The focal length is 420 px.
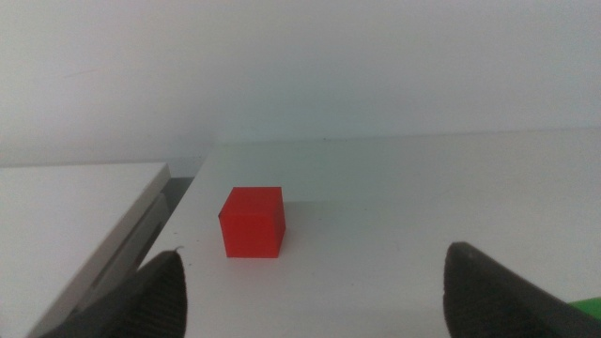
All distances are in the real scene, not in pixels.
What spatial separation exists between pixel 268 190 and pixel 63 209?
0.281m

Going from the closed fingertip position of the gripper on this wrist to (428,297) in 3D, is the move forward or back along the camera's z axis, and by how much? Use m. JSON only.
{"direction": "forward", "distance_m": 0.236}

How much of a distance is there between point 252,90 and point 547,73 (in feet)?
1.376

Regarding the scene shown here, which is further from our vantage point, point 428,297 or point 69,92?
point 69,92

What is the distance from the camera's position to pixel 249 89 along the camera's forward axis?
0.634 meters

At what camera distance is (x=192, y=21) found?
0.591 m

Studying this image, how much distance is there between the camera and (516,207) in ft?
1.516

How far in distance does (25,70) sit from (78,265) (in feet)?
1.238

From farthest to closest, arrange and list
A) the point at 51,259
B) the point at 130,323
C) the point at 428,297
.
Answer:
the point at 51,259 > the point at 428,297 > the point at 130,323

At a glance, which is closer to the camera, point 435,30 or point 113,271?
point 113,271

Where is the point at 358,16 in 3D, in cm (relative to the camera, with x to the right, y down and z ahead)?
(7.9, -20.7, 57.7)

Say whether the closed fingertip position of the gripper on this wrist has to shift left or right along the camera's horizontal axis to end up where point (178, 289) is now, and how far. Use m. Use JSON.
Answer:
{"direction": "left", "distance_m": 0.036}

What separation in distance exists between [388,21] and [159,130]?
38.1 cm

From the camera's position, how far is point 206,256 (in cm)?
42.8

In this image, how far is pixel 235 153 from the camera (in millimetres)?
649

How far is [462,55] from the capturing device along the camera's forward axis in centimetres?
59.4

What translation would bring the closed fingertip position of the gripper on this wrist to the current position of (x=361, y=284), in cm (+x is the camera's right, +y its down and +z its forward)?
(5.0, 7.0, 25.6)

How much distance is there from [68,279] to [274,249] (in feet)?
0.647

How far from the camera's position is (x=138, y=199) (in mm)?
543

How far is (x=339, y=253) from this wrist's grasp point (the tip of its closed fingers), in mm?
302

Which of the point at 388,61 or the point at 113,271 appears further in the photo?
the point at 388,61

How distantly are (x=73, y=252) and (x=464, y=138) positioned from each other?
53.0 cm

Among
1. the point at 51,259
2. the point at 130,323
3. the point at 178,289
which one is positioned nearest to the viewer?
the point at 130,323

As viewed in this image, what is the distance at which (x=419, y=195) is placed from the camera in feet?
1.641

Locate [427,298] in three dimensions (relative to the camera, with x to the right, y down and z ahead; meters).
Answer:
(0.106, 0.107, 0.354)

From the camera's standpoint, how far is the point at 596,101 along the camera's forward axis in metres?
0.609

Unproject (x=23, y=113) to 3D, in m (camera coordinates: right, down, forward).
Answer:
(-0.435, -0.088, 0.673)
